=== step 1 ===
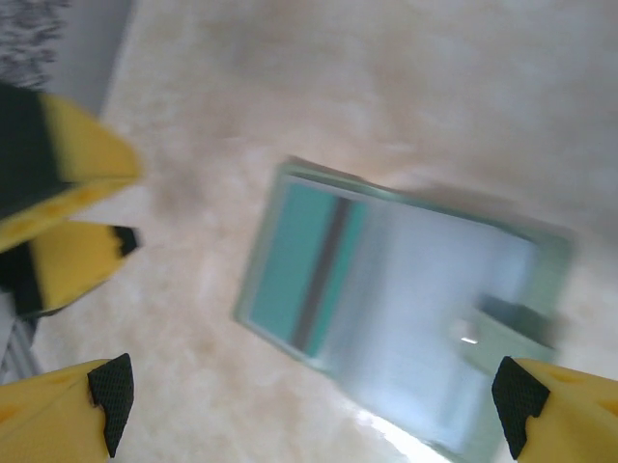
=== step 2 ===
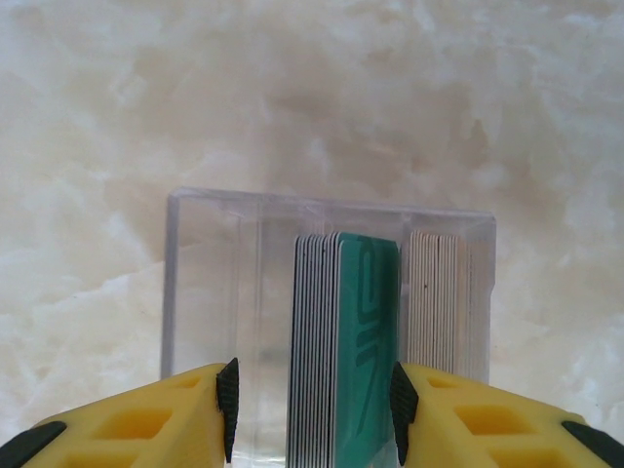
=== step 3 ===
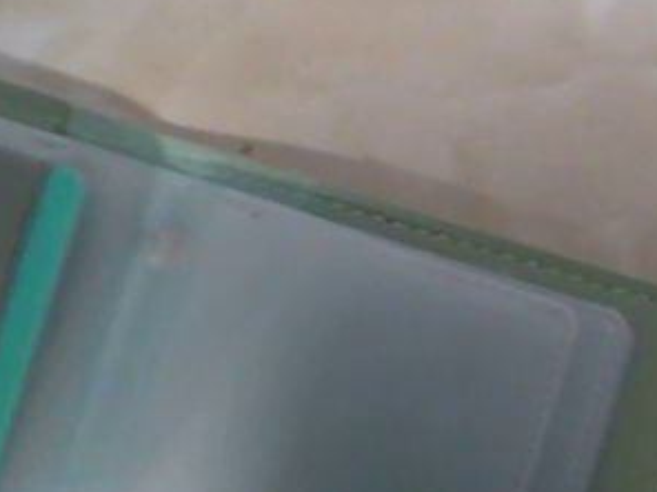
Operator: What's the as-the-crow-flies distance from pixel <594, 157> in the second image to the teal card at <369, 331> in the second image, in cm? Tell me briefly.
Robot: Straight line: 15.4 cm.
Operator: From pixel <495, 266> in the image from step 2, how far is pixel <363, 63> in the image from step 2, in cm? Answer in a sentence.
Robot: It's about 11.0 cm.
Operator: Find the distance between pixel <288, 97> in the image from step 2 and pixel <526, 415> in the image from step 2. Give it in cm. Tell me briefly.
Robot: Close to 14.3 cm.
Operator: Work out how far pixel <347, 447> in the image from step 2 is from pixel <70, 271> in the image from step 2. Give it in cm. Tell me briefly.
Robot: Straight line: 12.2 cm.
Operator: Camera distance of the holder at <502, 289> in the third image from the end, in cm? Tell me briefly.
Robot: 15.4 cm or so.
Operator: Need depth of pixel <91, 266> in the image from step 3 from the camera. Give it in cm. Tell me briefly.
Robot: Approximately 12.7 cm.
